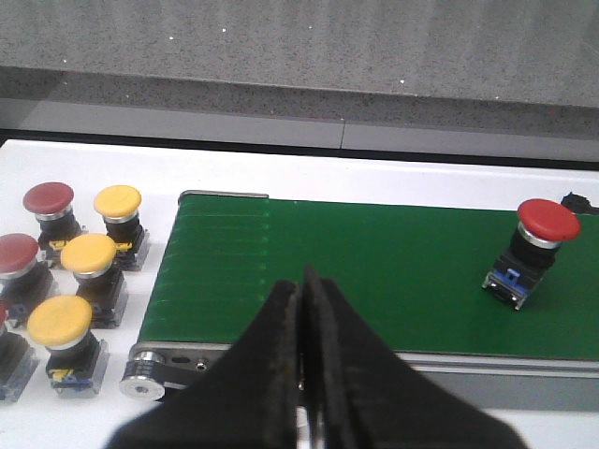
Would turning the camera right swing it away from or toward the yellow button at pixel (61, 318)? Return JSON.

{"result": "away from"}

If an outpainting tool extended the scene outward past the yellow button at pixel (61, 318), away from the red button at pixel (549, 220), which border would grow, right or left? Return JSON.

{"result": "left"}

